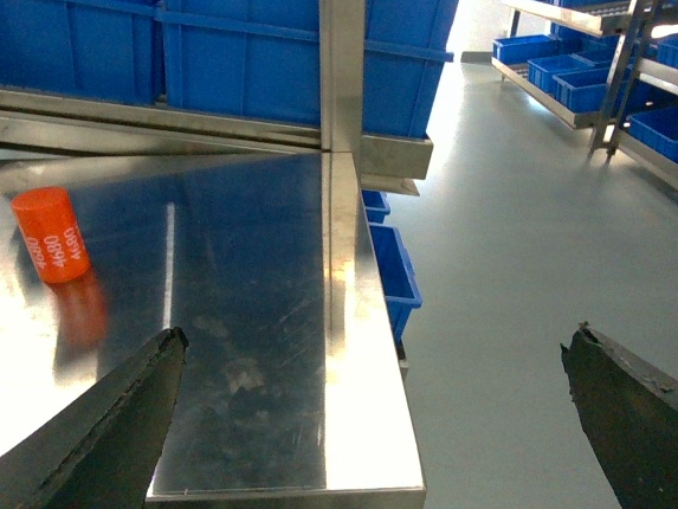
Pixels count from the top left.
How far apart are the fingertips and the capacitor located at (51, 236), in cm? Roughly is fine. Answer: roughly 43 cm
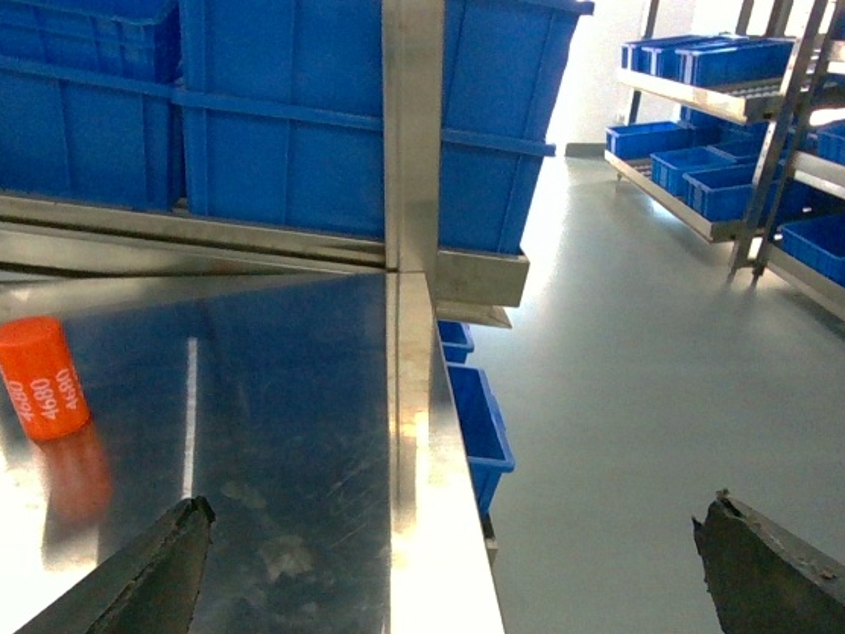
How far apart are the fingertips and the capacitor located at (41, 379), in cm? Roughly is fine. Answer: roughly 43 cm
